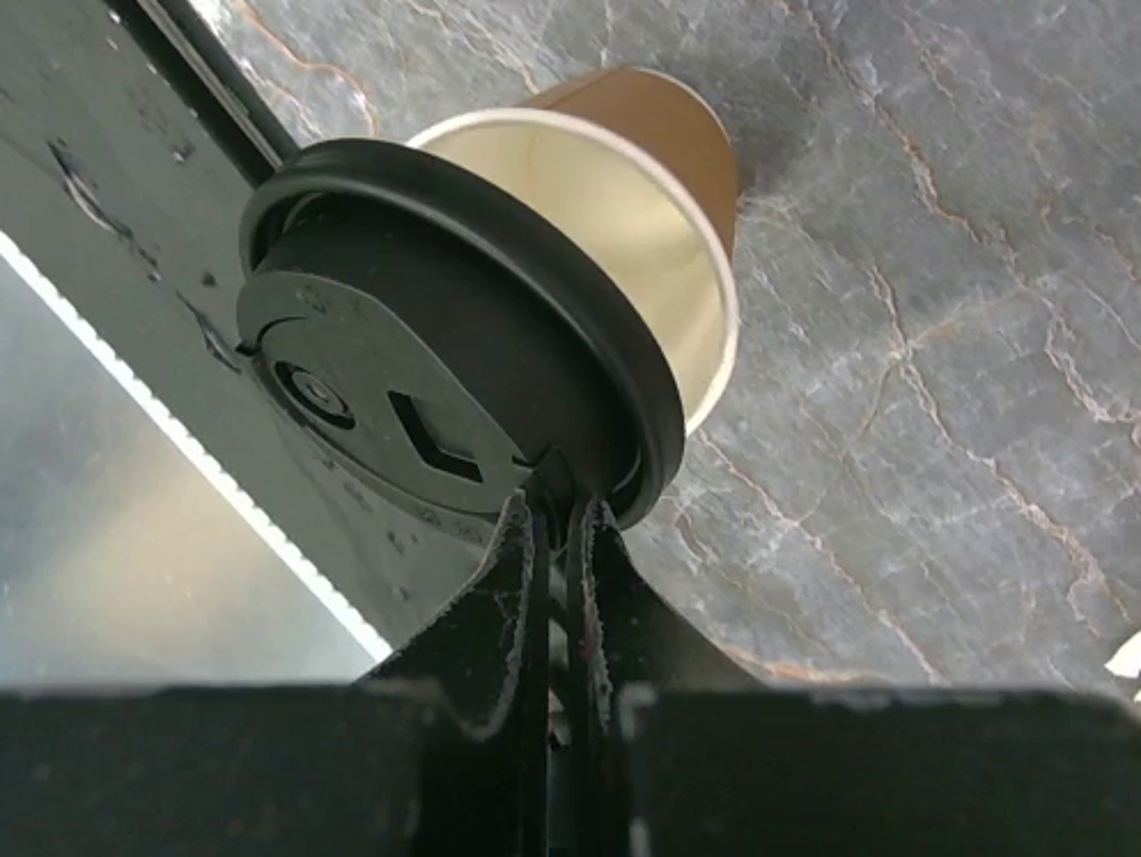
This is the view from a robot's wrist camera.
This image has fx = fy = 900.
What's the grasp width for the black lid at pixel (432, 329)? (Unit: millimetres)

81 millimetres

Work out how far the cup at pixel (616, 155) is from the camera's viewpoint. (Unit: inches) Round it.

7 inches

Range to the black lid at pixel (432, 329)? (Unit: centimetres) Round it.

13 centimetres

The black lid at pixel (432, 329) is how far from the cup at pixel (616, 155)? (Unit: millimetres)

65 millimetres

